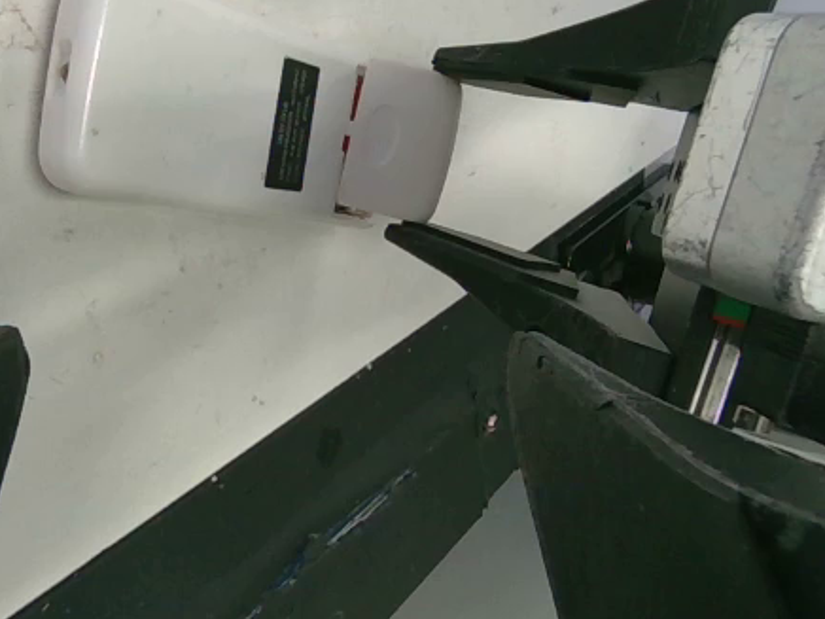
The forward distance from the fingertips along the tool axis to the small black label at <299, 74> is 10.7 cm.
